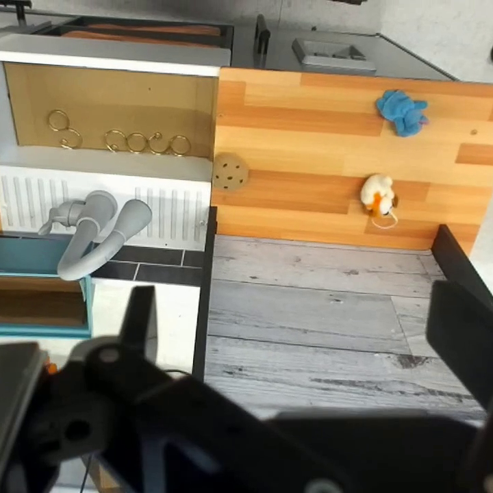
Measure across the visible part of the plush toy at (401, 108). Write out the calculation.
True size ≈ 6.9 cm
Endpoints: (385, 91), (420, 127)
Apparent size = sqrt((420 - 385)^2 + (127 - 91)^2) = 50 px
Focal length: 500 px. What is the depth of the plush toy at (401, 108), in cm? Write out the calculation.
Distance = focal length * true size / apparent size = 500 * 6.9 / 50 = 69.0 cm
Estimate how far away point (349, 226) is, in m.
0.784
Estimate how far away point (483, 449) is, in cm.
7.6
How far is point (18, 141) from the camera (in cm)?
83.2
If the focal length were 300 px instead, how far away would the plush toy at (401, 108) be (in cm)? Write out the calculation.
Distance = focal length * true size / apparent size = 300 * 6.9 / 50 = 41.4 cm
